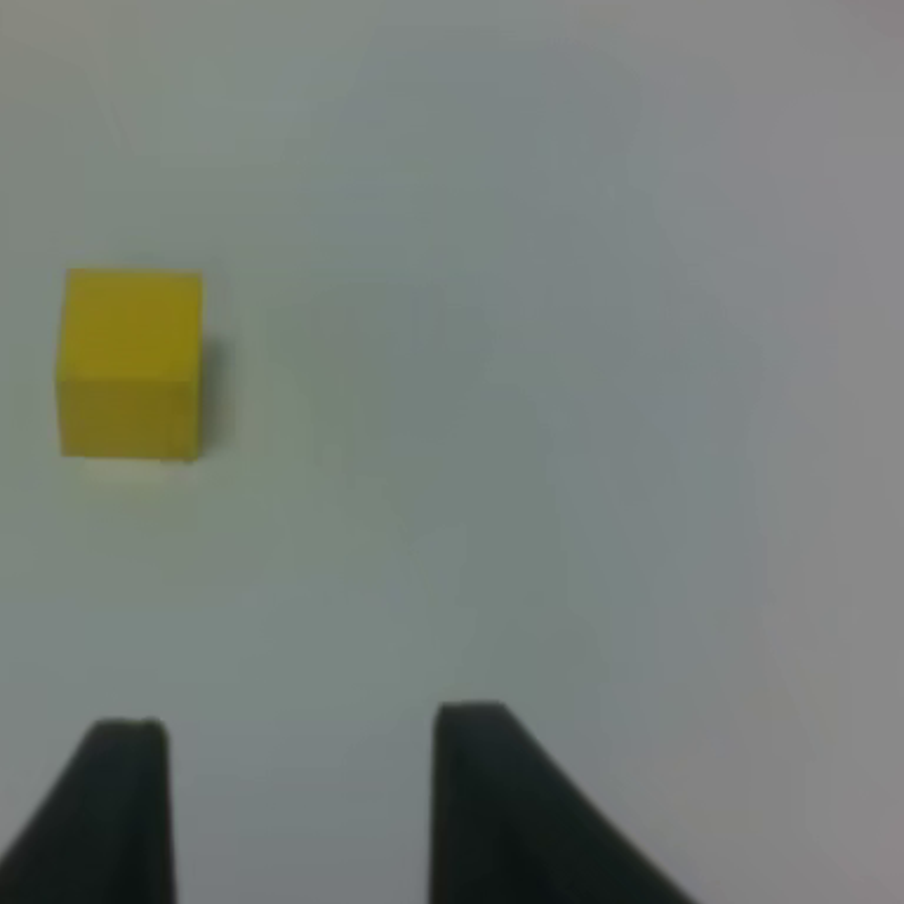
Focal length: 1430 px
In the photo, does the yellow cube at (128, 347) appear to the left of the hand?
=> yes
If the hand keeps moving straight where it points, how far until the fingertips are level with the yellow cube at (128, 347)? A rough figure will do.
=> 28 cm
